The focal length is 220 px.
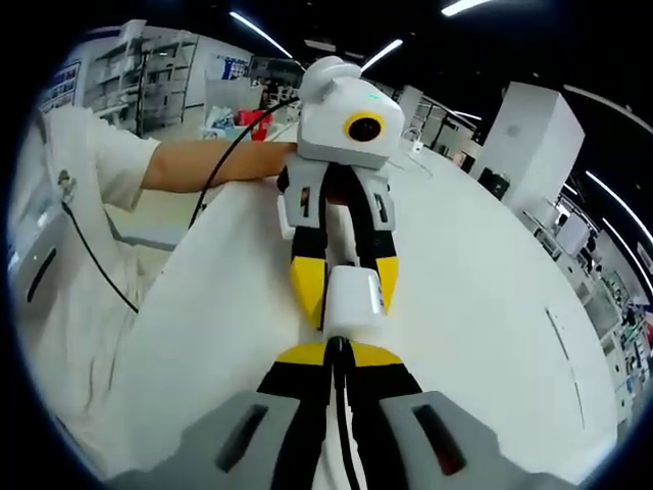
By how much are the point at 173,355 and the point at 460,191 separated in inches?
33.43

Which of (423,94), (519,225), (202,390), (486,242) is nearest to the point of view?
(202,390)

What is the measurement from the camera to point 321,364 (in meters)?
0.085

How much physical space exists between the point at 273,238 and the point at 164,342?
5.38 inches

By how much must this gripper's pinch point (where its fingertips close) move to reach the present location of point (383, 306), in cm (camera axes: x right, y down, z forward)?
(1.6, -2.0, 0.0)

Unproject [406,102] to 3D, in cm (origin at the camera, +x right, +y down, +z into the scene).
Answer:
(199.9, -434.6, 511.4)

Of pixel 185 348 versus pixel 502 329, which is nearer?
pixel 185 348

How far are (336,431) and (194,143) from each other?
370 millimetres

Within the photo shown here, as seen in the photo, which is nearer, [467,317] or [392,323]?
[392,323]

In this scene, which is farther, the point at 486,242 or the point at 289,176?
the point at 486,242

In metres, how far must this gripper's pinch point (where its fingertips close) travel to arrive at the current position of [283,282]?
0.073

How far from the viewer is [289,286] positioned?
164 mm

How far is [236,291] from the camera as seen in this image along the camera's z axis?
0.144 meters

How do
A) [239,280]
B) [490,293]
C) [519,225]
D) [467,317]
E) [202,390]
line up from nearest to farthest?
[202,390], [239,280], [467,317], [490,293], [519,225]

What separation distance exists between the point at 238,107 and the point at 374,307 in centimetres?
165.6

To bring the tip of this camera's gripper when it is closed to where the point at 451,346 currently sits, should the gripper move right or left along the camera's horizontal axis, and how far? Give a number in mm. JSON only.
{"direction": "right", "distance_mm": 91}

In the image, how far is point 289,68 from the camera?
4195mm

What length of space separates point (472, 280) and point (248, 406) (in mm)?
296

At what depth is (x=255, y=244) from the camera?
0.186m

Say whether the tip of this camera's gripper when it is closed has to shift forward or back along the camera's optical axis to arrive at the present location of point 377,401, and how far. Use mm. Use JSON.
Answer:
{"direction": "back", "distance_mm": 68}

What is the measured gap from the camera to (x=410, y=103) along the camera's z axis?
508.9 cm

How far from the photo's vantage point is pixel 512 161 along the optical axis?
6.592 feet

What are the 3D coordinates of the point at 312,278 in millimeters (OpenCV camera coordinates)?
(-18, 20, 142)

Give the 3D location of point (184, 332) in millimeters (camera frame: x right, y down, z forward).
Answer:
(-101, 54, 105)

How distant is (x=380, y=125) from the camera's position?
13.0cm

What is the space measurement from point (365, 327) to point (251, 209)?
178 mm

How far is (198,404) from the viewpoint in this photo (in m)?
0.076
